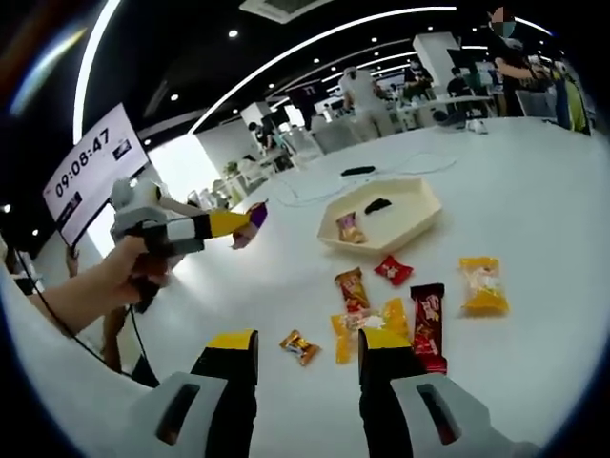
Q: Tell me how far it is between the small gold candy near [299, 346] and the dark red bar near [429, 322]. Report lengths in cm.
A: About 13.3 centimetres apart.
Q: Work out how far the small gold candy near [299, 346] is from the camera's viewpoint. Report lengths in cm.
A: Roughly 19.3 centimetres from the viewpoint.
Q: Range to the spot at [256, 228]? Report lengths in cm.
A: About 23.9 centimetres.
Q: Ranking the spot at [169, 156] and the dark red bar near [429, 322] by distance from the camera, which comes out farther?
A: I'd go with the spot at [169, 156].
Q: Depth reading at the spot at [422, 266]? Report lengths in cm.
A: Close to 21.2 centimetres.
